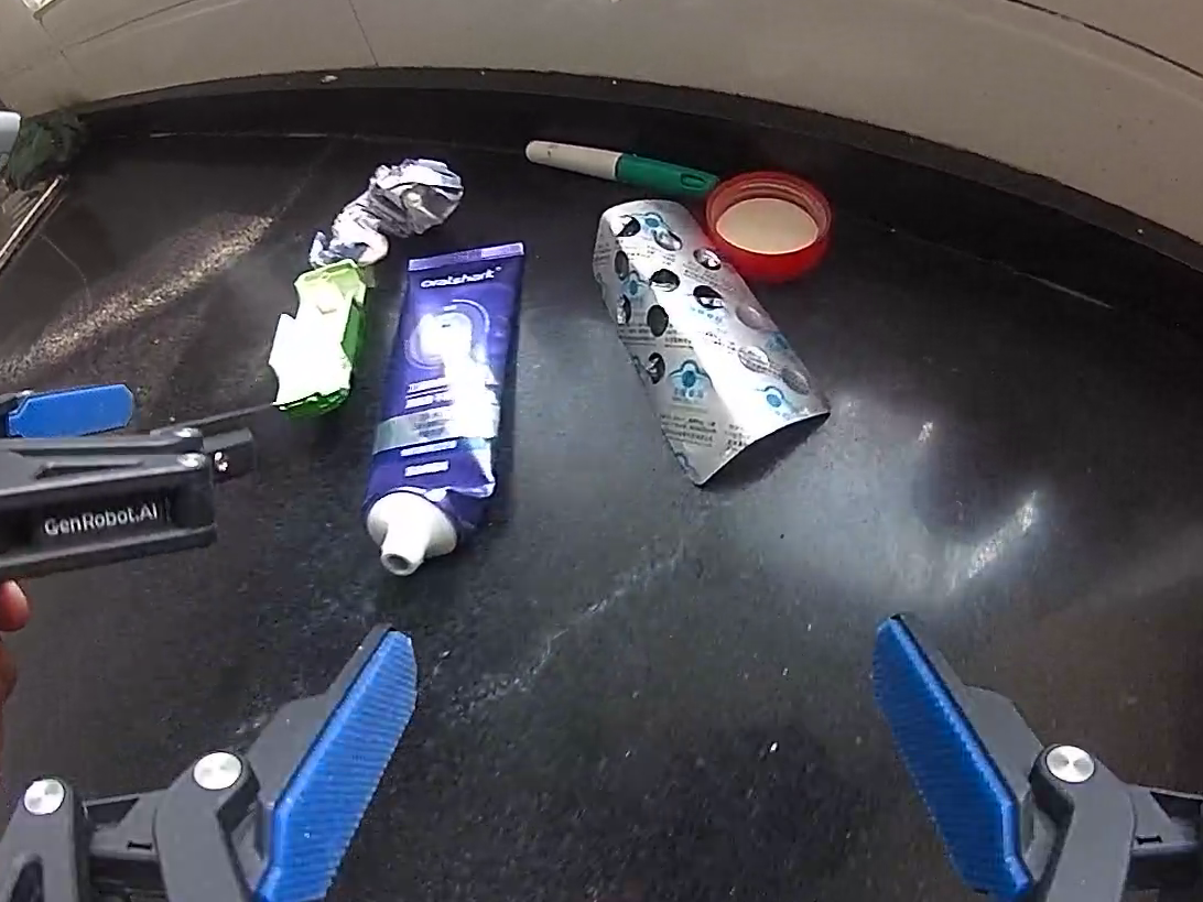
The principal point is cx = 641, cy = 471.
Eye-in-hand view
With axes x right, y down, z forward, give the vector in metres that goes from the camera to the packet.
0.022, -0.039, 0.227
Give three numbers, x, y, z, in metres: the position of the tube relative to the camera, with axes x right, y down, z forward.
-0.074, -0.022, 0.239
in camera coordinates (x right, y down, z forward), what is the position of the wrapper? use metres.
-0.107, -0.109, 0.265
